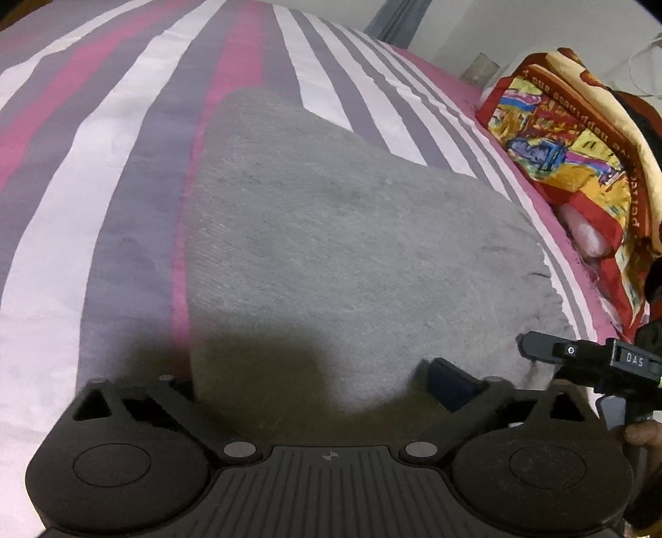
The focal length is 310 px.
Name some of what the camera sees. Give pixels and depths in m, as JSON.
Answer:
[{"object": "striped bedsheet", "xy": [103, 174], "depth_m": 0.138}, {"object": "bright patterned blanket", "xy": [570, 140], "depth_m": 0.539}]

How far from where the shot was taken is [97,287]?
0.361 ft

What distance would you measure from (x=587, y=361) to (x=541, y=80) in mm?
873

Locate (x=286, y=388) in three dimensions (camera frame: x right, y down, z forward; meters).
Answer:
(-0.018, 0.039, 0.114)

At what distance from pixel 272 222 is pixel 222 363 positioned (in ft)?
0.218

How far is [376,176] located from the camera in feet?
0.587

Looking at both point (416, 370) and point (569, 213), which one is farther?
point (569, 213)

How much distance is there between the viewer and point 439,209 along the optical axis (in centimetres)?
19.3

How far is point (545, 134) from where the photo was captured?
1.926 feet

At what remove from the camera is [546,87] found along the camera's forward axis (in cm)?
57.6

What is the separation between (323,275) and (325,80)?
13.67 inches

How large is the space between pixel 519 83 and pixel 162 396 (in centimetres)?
105.5

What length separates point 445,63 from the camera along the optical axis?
5.130 ft

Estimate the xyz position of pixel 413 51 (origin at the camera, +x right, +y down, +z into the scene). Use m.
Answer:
(0.523, -1.551, 1.552)

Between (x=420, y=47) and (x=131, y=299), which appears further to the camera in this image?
(x=420, y=47)

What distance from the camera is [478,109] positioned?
747mm

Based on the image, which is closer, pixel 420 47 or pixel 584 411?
pixel 584 411

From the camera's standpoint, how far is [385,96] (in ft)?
1.389
